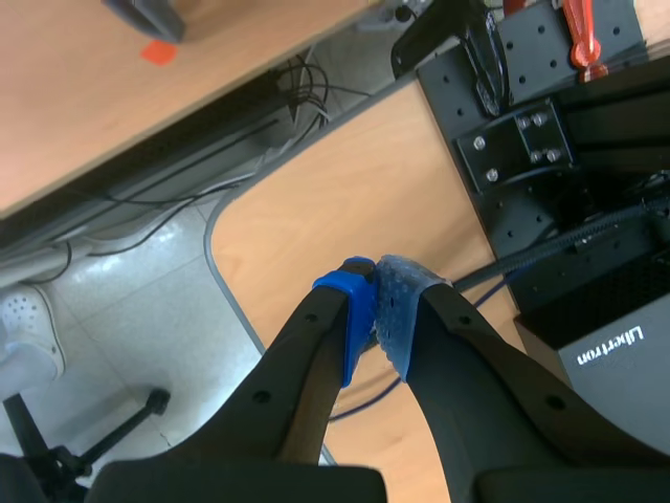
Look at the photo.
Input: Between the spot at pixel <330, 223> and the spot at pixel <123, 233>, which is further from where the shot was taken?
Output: spot at pixel <123, 233>
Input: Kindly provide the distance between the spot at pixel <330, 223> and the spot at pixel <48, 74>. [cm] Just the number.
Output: 28.0
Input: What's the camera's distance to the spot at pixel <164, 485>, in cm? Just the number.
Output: 4.5
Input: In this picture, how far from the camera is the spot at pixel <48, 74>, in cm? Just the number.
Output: 35.7
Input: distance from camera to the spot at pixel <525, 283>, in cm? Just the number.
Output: 38.9
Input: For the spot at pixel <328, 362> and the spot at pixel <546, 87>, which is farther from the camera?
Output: spot at pixel <546, 87>
